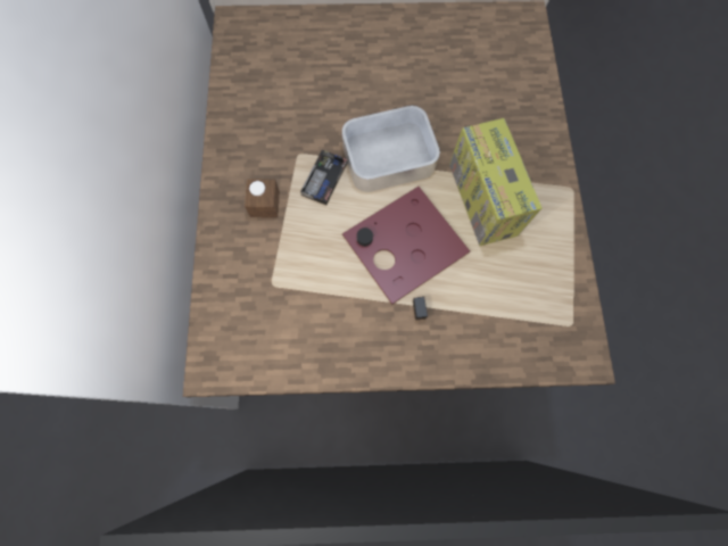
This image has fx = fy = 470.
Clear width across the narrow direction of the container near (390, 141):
144mm
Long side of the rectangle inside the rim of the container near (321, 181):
109mm
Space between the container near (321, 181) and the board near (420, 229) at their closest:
79mm
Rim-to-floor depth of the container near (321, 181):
17mm
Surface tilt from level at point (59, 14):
90 deg
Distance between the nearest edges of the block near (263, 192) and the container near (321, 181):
50mm
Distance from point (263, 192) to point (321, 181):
142mm
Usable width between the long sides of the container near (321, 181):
56mm
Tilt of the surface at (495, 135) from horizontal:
0 deg
